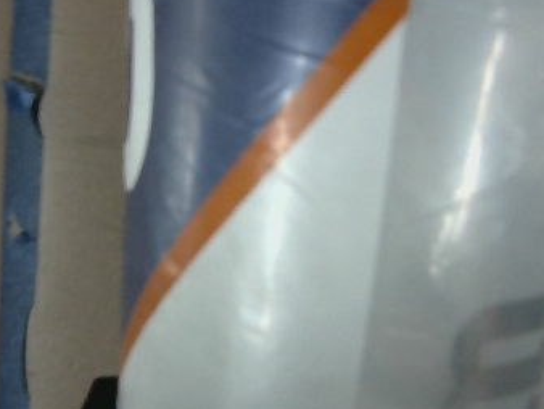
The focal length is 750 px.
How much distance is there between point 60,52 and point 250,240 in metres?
0.118

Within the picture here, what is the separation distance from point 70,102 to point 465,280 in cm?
12.9

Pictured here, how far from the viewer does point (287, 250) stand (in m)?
0.095

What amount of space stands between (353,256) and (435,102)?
0.87 inches

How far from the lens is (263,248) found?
95 millimetres

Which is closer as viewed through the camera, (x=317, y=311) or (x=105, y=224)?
(x=317, y=311)

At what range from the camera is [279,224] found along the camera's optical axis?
0.094m

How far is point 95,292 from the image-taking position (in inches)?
8.38

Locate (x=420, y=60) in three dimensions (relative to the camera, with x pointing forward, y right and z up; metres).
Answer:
(0.092, 0.018, 0.018)

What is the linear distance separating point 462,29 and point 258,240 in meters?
0.037

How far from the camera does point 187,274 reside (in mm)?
99

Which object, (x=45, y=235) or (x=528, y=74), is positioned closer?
(x=528, y=74)

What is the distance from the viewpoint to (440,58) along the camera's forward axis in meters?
0.093

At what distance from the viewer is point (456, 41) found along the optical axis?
0.093 meters

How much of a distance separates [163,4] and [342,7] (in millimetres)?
24

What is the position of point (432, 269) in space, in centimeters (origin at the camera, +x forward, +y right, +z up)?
(9.9, 2.1, -0.8)

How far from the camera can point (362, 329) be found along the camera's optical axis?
0.320 feet

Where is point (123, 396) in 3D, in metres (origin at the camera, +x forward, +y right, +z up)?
(0.110, -0.021, -0.028)

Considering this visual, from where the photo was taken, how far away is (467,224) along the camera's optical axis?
0.325 ft

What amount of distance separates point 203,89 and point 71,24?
0.108 meters
